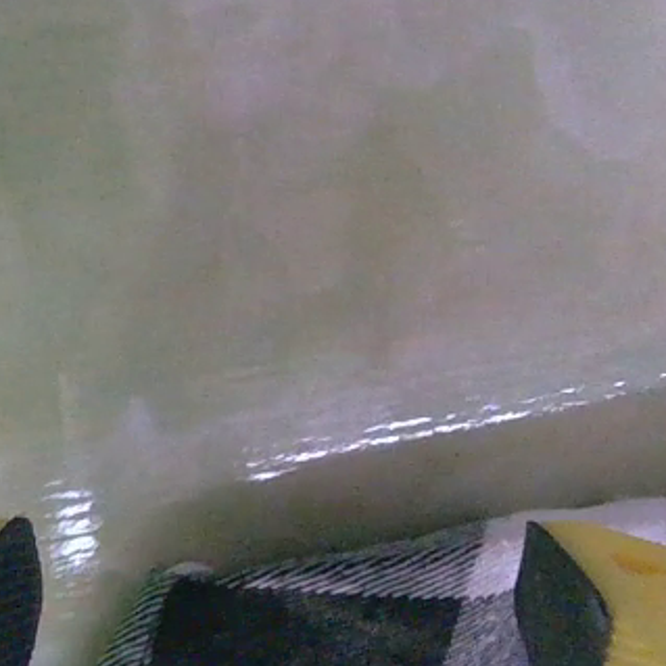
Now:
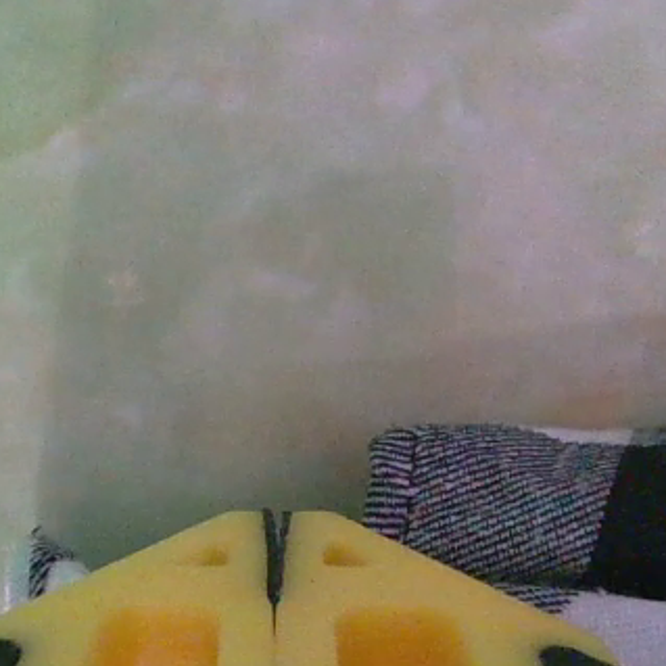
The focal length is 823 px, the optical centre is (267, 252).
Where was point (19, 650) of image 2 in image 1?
on the gripper
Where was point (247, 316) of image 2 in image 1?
out of view
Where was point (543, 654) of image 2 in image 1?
on the gripper
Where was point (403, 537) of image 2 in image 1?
on the gripper
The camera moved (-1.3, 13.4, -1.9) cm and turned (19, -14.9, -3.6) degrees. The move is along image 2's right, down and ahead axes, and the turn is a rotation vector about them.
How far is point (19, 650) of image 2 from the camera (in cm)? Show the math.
In image 1: it moves with the camera, so can't triangulate
Depth ≈ 6.2 cm
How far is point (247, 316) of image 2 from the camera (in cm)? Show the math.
In image 1: out of view, so can't triangulate
Depth ≈ 11.9 cm
